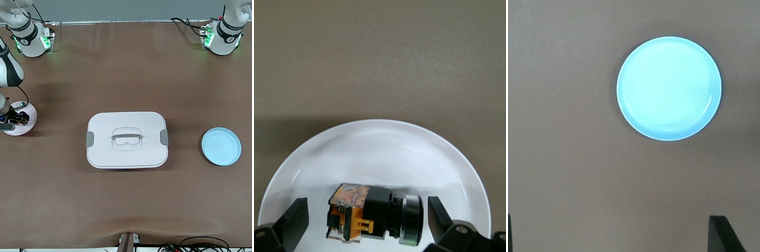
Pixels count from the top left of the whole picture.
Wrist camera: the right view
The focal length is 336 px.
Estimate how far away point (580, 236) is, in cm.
65.9
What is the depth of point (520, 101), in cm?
62.1
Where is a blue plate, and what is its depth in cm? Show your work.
Pixel: (669, 89)
Edge pixels: (631, 125), (706, 51)
Size in pixels = sqrt((706 - 631)**2 + (125 - 51)**2) = 105 px
True size ~ 18.8 cm
Distance from the camera = focal length * true size / size in pixels = 336 * 18.8 / 105 = 60.2 cm
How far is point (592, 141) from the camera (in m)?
0.630
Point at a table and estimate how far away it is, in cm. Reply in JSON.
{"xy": [609, 234], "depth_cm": 65.7}
